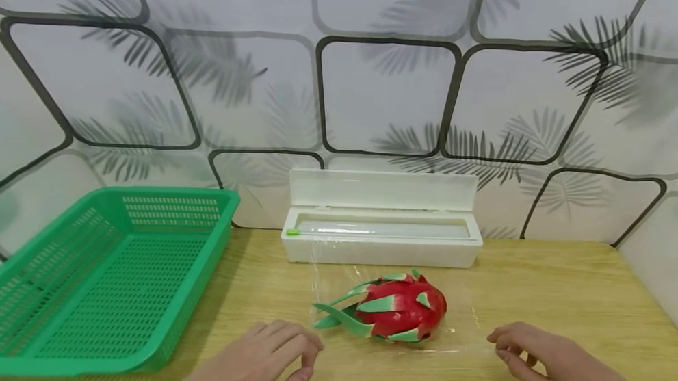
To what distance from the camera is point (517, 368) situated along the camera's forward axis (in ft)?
1.06

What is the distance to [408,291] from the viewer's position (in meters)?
0.43

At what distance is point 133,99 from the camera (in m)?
0.52

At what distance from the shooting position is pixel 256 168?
1.970ft

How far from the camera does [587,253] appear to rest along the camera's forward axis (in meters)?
0.59

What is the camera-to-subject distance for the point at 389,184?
1.943ft

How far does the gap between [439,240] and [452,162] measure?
0.498 feet

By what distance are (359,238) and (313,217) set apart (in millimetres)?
96

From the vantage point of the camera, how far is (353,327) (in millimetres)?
441

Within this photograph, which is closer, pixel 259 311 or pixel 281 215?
pixel 259 311

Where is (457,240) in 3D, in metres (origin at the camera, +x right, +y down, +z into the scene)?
(0.201, 0.095, 0.536)

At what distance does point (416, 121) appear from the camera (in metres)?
0.51

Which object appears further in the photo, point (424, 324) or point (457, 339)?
point (457, 339)

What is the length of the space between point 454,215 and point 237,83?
1.390 ft

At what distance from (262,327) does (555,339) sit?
1.031 ft

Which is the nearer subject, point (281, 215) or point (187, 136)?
point (187, 136)

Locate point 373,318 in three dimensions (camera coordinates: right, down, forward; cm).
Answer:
(4.7, 19.2, 43.1)

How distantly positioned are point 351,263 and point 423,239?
12.9 centimetres

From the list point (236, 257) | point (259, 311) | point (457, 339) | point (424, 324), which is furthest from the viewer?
point (236, 257)

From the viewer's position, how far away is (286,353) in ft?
1.01

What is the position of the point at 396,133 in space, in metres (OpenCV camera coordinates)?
(0.093, -0.101, 0.529)

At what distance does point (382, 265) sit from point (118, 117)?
0.48 metres

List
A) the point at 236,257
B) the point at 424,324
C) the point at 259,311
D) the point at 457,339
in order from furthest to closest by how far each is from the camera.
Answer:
the point at 236,257, the point at 259,311, the point at 457,339, the point at 424,324
